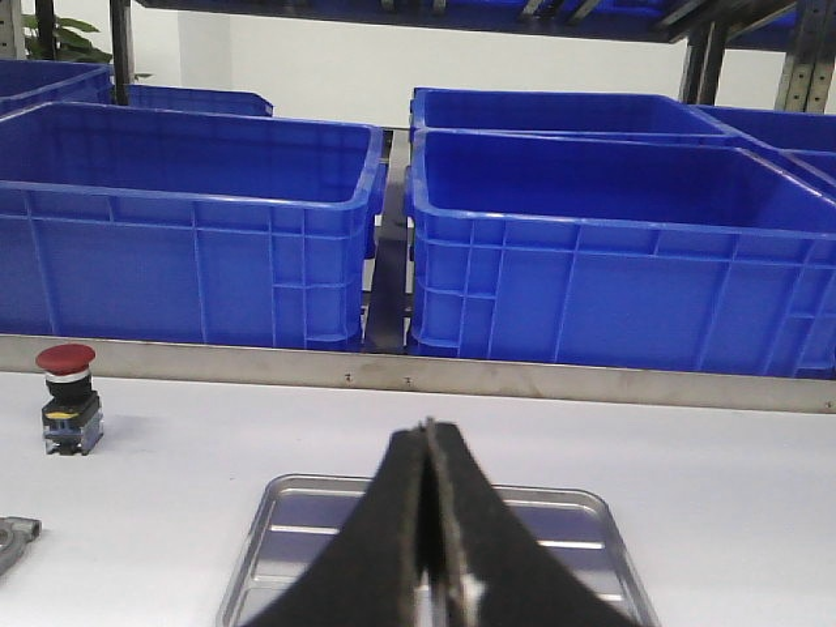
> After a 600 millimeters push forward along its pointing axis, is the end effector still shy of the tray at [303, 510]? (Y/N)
N
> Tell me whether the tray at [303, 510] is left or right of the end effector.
Left
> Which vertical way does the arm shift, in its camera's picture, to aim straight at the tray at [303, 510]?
Down
